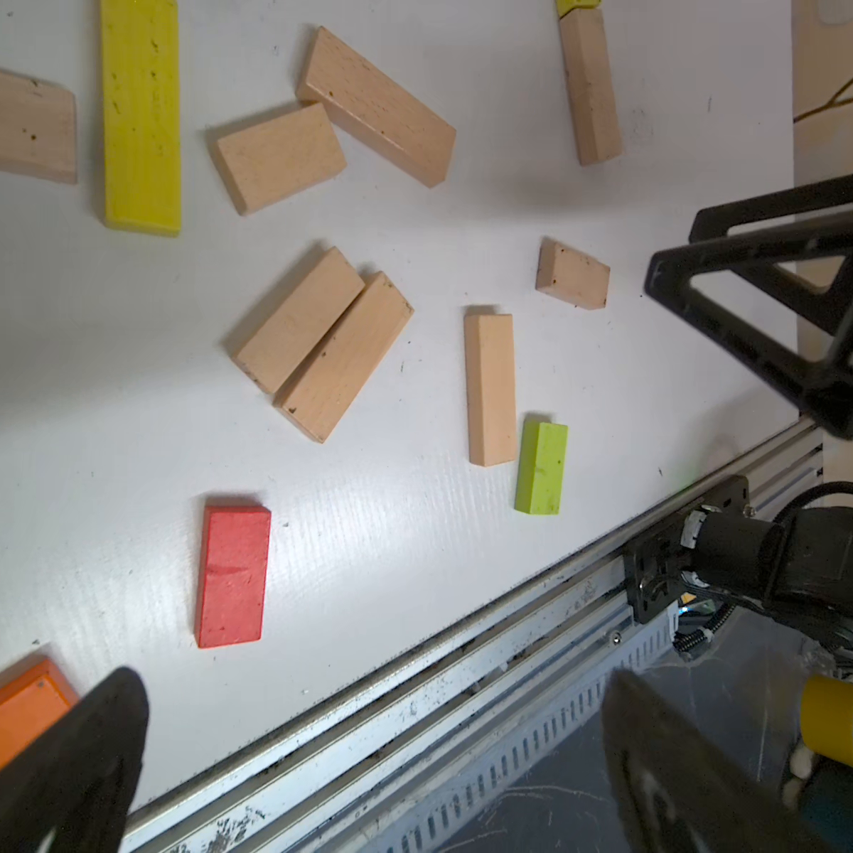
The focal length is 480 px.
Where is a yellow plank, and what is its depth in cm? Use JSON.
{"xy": [143, 167], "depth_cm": 19.4}
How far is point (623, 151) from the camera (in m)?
0.36
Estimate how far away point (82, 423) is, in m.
0.20
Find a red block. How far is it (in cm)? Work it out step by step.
Pixel: (232, 525)
Edge pixels: (229, 644), (238, 507)
Span in pixels = sqrt((238 - 229)^2 + (644 - 507)^2) = 137 px
Real span ≈ 6.1 cm
Distance = focal length * real span / span in pixels = 480 * 6.1 / 137 = 21.4 cm
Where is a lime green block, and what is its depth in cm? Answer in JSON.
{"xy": [545, 436], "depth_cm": 32.1}
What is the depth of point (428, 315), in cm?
28.4
